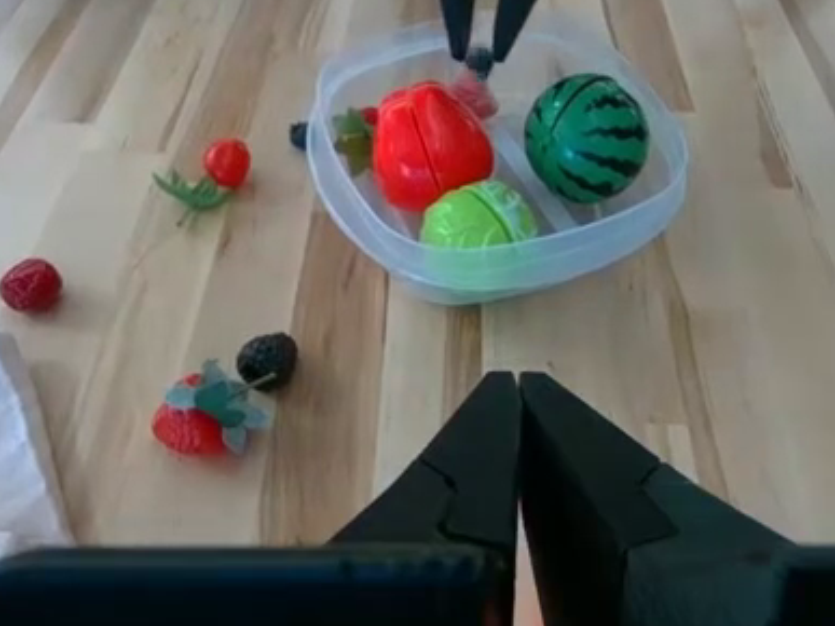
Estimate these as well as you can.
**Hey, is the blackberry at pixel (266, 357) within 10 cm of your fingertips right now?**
No.

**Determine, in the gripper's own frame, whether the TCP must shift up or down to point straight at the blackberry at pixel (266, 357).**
Down.

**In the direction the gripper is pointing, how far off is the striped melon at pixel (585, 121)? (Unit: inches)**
About 9 in.

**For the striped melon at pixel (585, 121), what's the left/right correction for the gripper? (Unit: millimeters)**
44 mm right.

